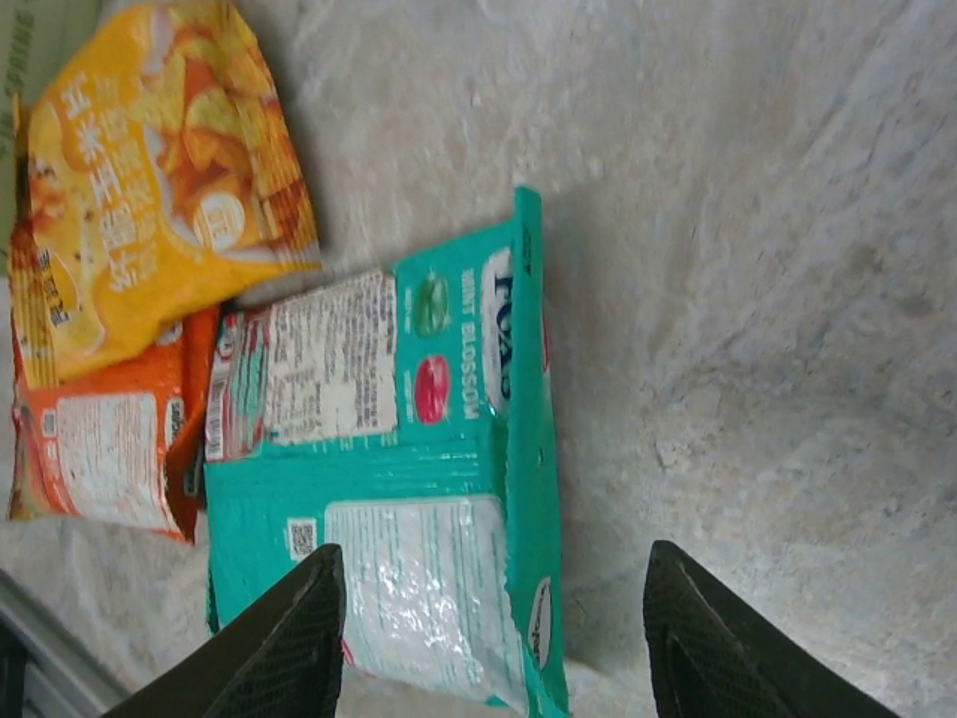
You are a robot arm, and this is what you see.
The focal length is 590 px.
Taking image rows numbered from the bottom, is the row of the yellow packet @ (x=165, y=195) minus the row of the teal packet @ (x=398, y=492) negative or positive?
positive
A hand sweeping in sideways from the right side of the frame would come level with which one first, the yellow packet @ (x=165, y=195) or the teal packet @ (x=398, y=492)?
the teal packet
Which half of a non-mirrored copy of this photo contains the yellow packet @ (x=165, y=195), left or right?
left
